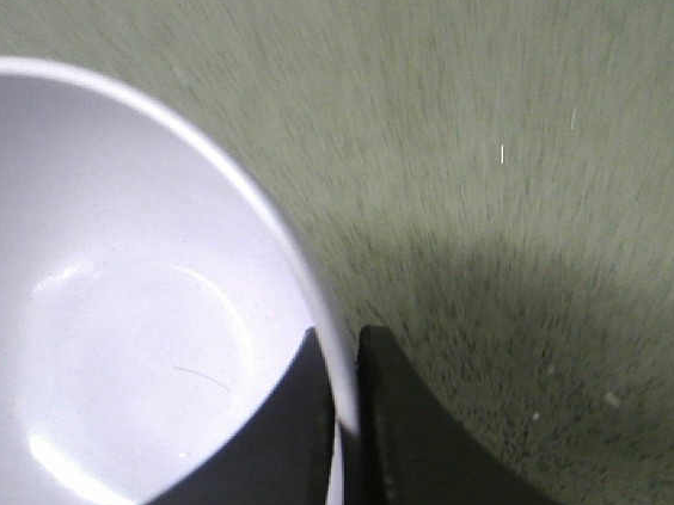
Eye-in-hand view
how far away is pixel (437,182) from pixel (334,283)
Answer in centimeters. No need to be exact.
I get 9cm.

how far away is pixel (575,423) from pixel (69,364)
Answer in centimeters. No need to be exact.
I get 24cm.

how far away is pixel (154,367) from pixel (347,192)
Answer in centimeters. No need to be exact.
I get 23cm.

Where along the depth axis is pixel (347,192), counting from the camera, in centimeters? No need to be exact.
Pixel (347,192) sits about 37cm away.

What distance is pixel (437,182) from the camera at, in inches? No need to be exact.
Pixel (437,182) sits about 14in away.

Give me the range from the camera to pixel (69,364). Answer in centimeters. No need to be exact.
17cm from the camera.

